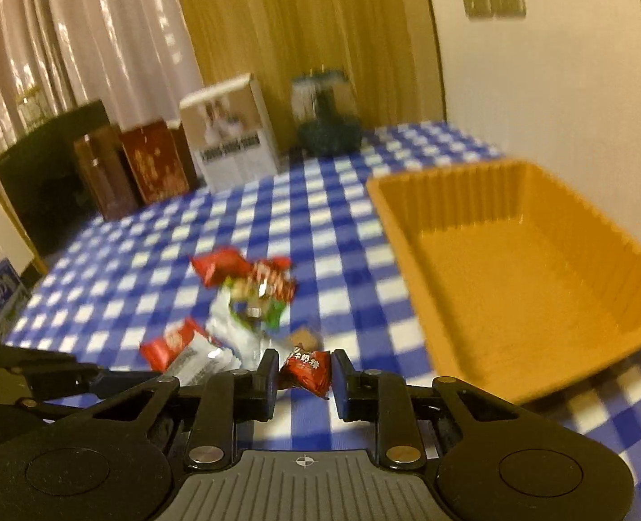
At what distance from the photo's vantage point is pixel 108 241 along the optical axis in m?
0.53

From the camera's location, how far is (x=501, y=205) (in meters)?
0.35

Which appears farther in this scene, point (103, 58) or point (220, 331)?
point (103, 58)

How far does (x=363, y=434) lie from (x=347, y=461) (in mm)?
160

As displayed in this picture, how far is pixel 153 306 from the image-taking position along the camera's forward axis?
1.162 ft

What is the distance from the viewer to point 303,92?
54.1 cm

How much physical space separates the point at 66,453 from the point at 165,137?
62.0cm

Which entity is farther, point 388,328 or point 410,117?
point 410,117

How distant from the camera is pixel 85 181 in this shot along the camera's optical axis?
21.82 inches

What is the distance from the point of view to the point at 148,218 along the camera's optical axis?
0.58 metres

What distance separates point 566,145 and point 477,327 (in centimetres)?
31.3

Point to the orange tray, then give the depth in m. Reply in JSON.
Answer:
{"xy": [530, 280], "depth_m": 0.270}

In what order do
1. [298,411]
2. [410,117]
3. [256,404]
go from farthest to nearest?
[410,117]
[298,411]
[256,404]

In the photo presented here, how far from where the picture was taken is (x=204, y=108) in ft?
1.65

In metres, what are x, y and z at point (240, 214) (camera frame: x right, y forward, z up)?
(-0.120, 0.495, 0.070)

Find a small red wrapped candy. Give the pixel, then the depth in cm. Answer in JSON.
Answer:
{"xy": [305, 370], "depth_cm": 12.8}

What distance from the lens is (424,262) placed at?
321 mm

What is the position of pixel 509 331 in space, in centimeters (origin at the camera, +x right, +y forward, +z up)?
(15.1, 23.3, -5.5)

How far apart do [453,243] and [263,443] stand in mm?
265
